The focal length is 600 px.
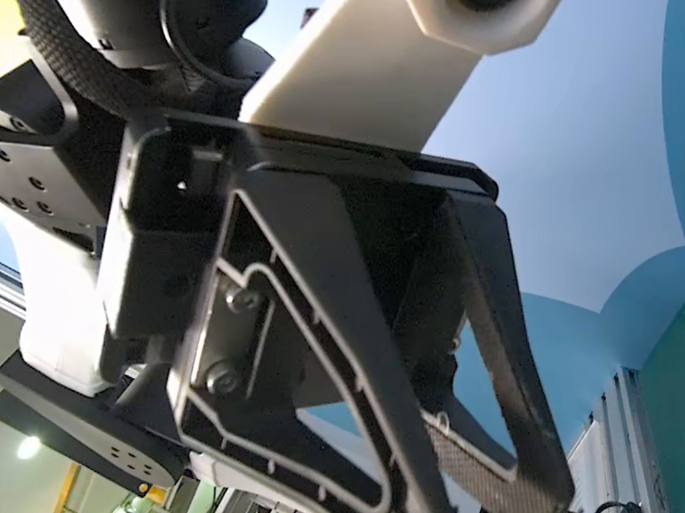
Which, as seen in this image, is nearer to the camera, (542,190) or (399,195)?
(399,195)

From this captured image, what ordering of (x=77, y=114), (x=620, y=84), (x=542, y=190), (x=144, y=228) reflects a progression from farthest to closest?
(x=542, y=190) → (x=620, y=84) → (x=77, y=114) → (x=144, y=228)

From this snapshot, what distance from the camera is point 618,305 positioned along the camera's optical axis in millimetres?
664

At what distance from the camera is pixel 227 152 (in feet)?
0.48

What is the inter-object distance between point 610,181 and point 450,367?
1.782 feet

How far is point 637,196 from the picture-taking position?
619 mm

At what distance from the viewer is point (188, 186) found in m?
0.15

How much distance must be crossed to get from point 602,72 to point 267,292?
0.57 meters

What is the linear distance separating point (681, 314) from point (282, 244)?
23.29 inches

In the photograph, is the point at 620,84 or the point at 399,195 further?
the point at 620,84

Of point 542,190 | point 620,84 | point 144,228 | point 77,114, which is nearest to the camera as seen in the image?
point 144,228

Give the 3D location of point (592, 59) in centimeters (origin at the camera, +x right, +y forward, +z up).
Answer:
(26.6, 59.8, 20.0)

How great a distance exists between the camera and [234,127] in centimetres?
14.9

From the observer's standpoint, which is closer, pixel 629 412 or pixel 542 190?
pixel 629 412

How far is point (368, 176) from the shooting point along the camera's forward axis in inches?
5.90

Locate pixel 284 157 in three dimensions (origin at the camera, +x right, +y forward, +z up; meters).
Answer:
(-0.011, 0.142, 0.021)

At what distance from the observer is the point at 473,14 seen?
12.8 cm

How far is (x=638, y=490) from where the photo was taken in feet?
1.67

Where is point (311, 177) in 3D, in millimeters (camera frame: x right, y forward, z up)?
(-5, 139, 17)

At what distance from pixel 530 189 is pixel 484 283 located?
0.56 meters

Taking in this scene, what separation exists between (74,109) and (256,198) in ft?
0.47

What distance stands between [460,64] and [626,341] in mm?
628

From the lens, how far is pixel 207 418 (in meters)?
0.16
